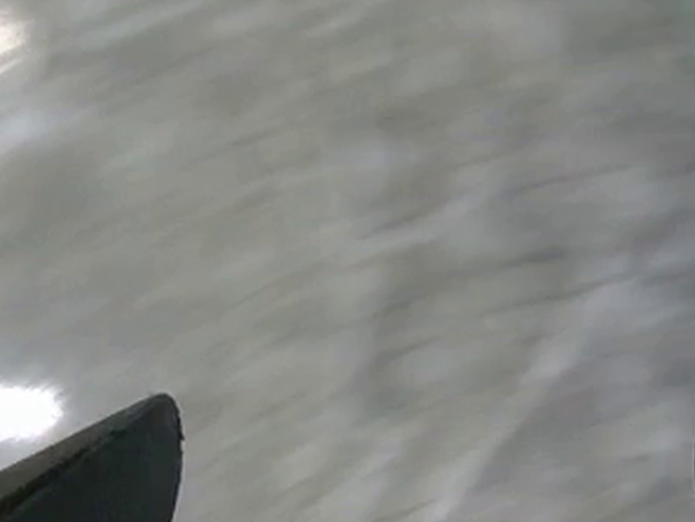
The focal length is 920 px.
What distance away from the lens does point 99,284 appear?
26.7cm

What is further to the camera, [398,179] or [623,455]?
[623,455]

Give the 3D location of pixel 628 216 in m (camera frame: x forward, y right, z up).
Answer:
(0.272, 0.085, 0.014)

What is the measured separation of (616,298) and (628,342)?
16 mm

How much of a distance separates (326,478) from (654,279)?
11.9 centimetres

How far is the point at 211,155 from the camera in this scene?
0.260m

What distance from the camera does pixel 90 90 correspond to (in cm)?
25.4

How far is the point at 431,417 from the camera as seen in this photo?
28.3 centimetres

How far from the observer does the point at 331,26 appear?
0.833 ft

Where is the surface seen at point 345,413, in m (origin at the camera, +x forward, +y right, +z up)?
(0.281, 0.000, -0.047)

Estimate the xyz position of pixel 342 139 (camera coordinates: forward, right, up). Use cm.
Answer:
(26.1, -0.1, 3.4)

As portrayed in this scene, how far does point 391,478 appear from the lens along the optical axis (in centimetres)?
28.8

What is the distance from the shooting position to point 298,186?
264mm

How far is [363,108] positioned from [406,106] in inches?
0.47

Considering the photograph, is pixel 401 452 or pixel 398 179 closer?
pixel 398 179

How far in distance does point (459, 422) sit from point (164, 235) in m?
0.105

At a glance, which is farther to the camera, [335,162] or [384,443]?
[384,443]

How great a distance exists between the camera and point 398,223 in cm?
26.8

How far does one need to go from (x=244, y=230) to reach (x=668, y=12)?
13.6cm

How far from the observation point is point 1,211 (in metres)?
0.261

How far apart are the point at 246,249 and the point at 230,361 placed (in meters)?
0.034
